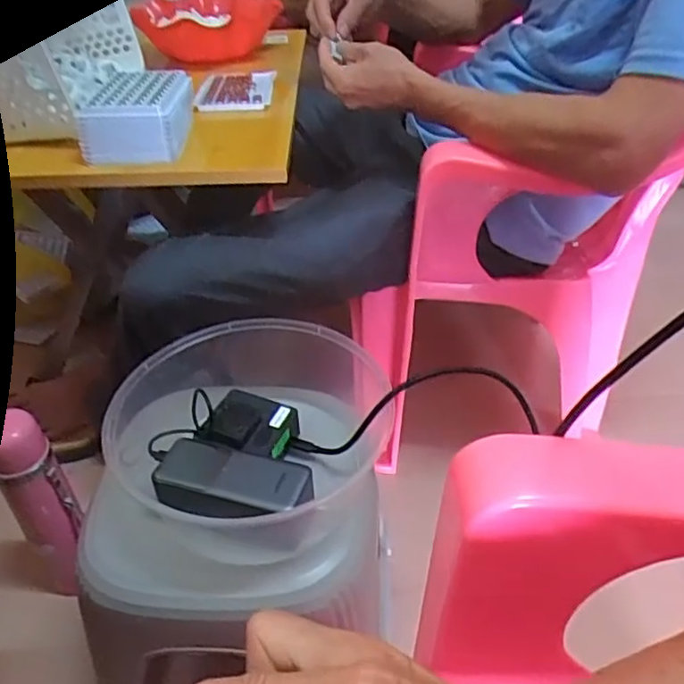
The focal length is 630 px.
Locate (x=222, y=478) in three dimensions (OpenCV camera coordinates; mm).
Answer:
(-100, 114, 525)

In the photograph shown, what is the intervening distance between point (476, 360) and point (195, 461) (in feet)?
1.93

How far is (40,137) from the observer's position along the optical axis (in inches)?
27.11

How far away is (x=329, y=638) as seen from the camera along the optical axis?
247 millimetres

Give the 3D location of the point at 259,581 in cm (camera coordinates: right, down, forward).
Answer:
(-6.6, 19.3, 50.5)

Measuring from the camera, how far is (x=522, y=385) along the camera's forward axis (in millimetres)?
1053

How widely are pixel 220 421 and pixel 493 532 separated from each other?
0.32m

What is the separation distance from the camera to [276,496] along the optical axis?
50.7 cm

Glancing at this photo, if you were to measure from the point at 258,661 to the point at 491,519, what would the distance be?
136 millimetres

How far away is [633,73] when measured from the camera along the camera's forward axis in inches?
23.02

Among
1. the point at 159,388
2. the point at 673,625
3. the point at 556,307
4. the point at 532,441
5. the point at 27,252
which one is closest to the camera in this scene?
the point at 532,441

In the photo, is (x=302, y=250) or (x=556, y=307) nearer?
(x=302, y=250)

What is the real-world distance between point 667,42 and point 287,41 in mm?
664

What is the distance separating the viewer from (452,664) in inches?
16.11

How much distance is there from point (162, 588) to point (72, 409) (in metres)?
0.57

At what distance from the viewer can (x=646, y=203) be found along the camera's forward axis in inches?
31.48

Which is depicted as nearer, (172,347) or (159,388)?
(172,347)

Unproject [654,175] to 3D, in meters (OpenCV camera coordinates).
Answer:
(0.318, -0.169, 0.638)

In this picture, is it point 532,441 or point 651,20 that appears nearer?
point 532,441

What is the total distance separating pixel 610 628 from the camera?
0.40 metres

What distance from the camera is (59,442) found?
3.261 ft

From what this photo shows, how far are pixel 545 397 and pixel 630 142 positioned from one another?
562 mm

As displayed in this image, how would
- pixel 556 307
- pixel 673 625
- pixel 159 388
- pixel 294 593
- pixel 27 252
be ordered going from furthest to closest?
pixel 27 252
pixel 159 388
pixel 556 307
pixel 294 593
pixel 673 625
